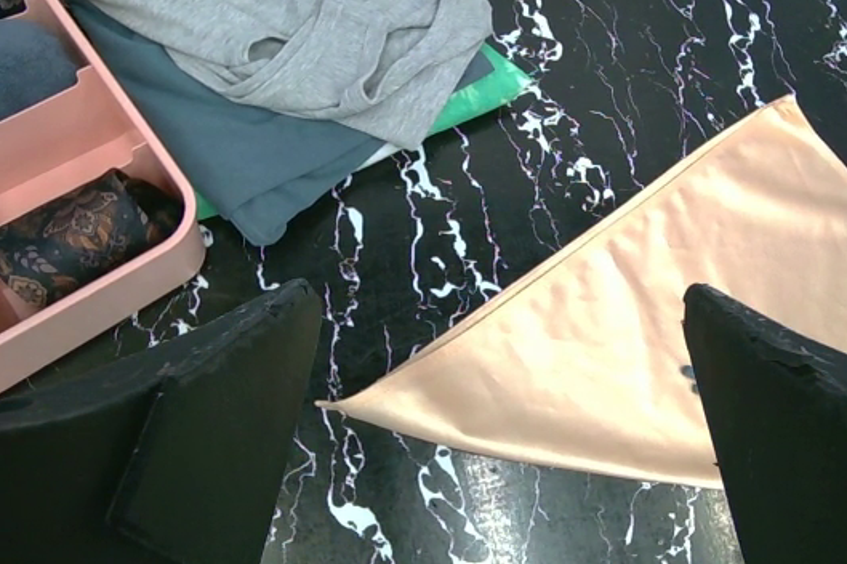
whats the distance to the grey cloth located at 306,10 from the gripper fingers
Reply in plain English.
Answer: Around 35.1 centimetres, I'd say.
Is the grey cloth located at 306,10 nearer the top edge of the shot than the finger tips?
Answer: Yes.
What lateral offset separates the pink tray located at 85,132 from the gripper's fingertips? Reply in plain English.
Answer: That's 26.8 centimetres left.
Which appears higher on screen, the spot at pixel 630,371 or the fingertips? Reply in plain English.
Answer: In the camera image, the fingertips appear higher than the spot at pixel 630,371.
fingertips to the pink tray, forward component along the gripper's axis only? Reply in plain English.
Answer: Around 20.8 centimetres forward.
